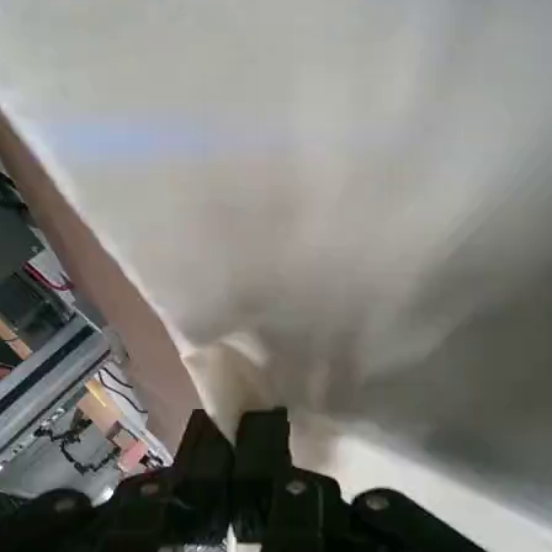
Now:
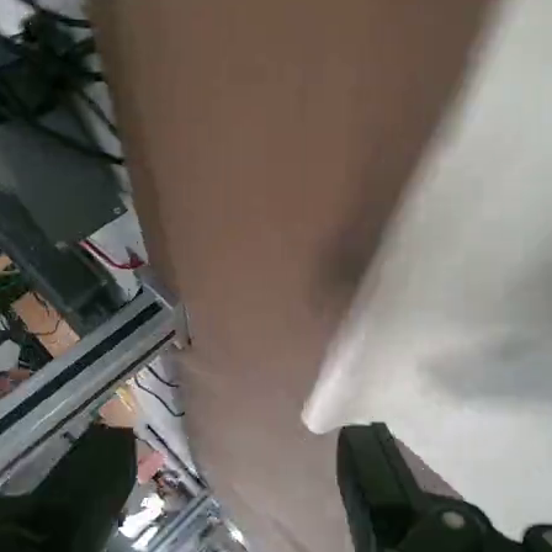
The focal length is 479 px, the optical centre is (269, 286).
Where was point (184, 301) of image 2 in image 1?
[112, 325]
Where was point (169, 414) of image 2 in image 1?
[135, 410]
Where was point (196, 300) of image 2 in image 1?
[120, 325]
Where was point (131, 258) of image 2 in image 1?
[65, 281]
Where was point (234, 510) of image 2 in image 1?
hidden
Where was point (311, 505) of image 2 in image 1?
hidden
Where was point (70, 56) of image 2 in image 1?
out of view
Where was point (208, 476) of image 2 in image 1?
hidden
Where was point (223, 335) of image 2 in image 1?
[148, 355]
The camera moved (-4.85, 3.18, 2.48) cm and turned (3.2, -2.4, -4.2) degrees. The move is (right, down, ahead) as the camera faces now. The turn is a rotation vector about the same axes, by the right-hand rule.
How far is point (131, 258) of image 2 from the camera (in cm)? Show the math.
Match in image 1: (65, 281)
Lens distortion: small
With the camera's turn undone = (65, 281) rotated by (-3.2, 2.4, 4.2) degrees = (88, 294)
Parallax in x = 88 - 131 = -43 px
Pixels from centre = 88 - 269 = -181 px
Depth = (focal length * move right - pixels from centre * move ahead) / parallax = (479 * (-4.85) - (-181) * 2.48) / (-43) = (-2323.15 - (-448.88)) / (-43) = -1874.27 / (-43) = 43.6 cm
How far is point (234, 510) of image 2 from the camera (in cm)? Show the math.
Match in image 1: hidden, so can't triangulate
Estimated depth ~ 100.0 cm
